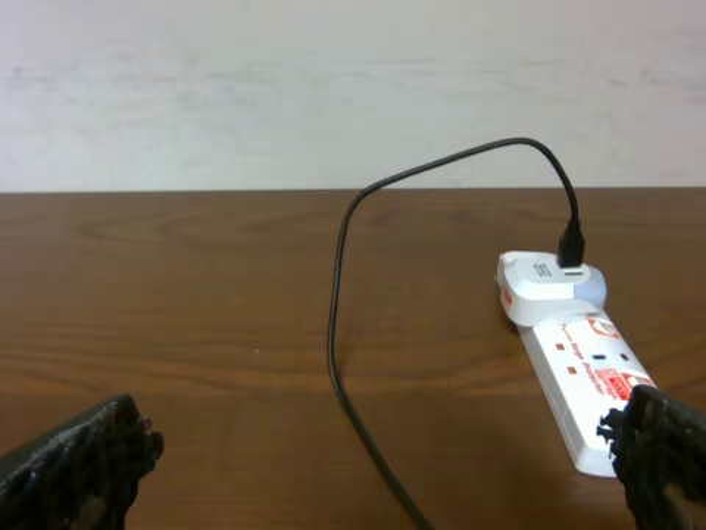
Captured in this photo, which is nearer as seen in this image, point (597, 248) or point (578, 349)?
point (578, 349)

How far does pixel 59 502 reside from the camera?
0.068 m

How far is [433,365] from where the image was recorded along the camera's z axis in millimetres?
334

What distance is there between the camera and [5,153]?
1.997ft

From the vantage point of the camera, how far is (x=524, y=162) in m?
0.590

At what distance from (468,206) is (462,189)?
0.052m

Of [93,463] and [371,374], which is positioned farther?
[371,374]

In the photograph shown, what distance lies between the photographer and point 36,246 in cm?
51.6

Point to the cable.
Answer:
(336, 280)

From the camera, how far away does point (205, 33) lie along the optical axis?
53.1 cm

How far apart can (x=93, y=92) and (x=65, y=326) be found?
1.026ft

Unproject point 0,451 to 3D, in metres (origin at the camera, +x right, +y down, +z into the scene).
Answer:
(-0.210, 0.111, 0.293)

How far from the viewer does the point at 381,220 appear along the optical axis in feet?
1.729

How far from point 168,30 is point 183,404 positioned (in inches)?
16.56

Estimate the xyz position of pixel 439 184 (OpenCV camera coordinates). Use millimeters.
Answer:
(111, -103, 609)

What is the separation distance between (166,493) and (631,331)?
0.342 m

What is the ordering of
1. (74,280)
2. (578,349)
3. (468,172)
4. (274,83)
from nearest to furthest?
(578,349) < (74,280) < (274,83) < (468,172)

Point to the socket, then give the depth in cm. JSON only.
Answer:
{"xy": [583, 370], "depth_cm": 29.2}

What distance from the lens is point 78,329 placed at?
0.390m
